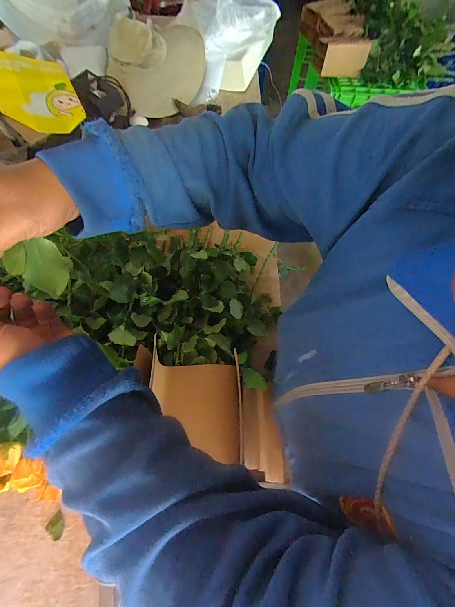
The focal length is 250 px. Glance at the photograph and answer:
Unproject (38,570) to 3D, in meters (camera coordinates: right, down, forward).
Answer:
(-0.322, 0.454, 0.432)

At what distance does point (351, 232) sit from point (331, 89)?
152.7 centimetres

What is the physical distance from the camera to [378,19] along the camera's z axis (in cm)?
141.2

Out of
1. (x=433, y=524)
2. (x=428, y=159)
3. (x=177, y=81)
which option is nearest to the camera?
(x=433, y=524)

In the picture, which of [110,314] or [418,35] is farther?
[418,35]

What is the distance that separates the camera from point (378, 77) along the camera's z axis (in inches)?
52.07

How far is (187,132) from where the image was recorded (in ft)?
0.86

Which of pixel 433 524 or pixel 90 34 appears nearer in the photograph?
pixel 433 524

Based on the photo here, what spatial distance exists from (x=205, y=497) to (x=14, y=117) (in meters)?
1.07

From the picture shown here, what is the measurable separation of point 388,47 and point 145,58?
1.21 meters

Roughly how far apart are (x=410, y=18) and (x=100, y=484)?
2.22 m

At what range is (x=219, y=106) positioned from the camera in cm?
110.1

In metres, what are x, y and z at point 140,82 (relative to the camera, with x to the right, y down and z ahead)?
(-0.353, -0.897, 1.032)

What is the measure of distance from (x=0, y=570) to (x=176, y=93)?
147.9cm

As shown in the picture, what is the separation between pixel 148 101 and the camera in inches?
45.05

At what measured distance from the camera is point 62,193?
201 millimetres

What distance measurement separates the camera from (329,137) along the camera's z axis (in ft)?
0.79

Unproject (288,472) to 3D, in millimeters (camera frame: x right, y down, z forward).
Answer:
(112, 310, 465)

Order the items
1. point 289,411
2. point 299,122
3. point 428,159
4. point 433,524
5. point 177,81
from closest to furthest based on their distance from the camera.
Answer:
point 433,524 < point 428,159 < point 299,122 < point 289,411 < point 177,81

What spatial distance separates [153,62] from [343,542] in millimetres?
1339

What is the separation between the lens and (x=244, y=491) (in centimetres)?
20.9

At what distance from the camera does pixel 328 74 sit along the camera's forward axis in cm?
134.2
